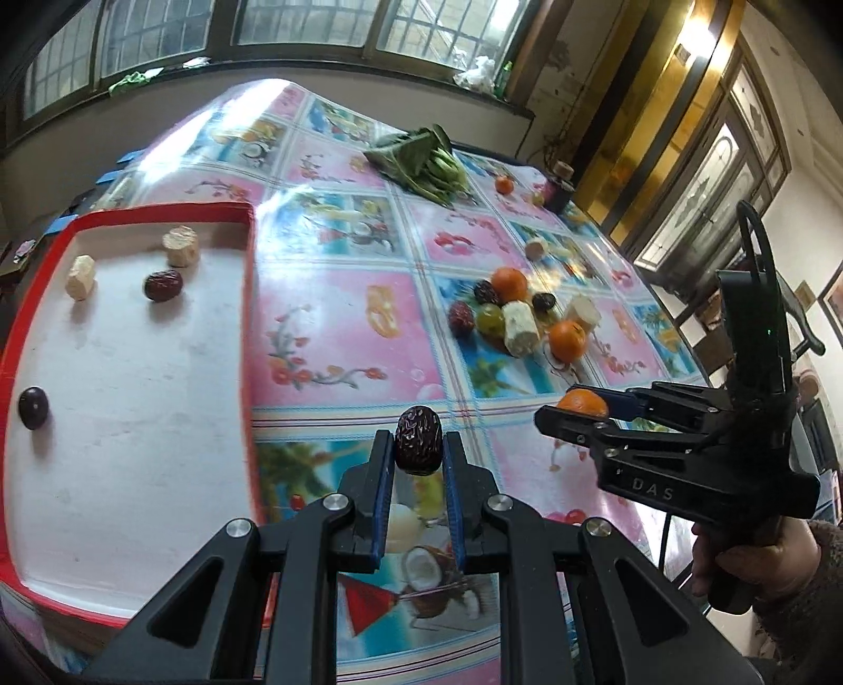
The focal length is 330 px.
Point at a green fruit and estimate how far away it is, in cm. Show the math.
Location: (490, 317)
Endpoints: (490, 303), (490, 336)
Size in the image = 336 − 303 = 33 px
Actual size ≈ 2.6 cm
Distance = focal length × actual size ÷ size in the image = 330 × 2.6 ÷ 33 = 26.0 cm
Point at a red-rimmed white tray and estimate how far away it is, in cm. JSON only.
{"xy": [177, 419], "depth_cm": 14.3}
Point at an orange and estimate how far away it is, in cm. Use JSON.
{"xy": [507, 281], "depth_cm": 27.1}
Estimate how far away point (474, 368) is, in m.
0.234
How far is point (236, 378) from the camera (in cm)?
17.2
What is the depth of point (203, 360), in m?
0.169
